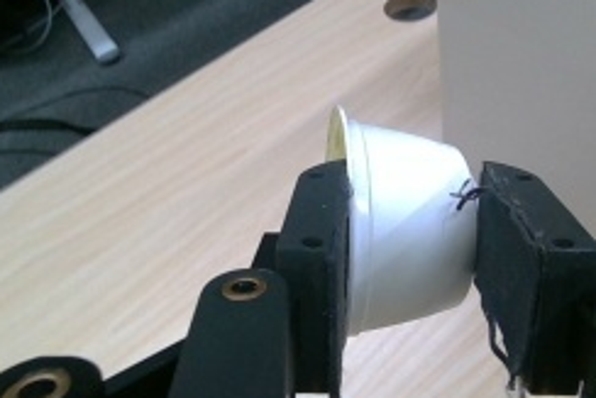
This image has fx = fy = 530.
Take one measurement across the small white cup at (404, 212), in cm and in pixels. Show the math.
Real size ~ 4.0 cm
Edges: (396, 134), (417, 318)
Apparent size = sqrt((417 - 396)**2 + (318 - 134)**2) = 185 px
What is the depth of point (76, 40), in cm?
174.7
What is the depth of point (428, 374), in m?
0.277
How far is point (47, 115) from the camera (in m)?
1.516
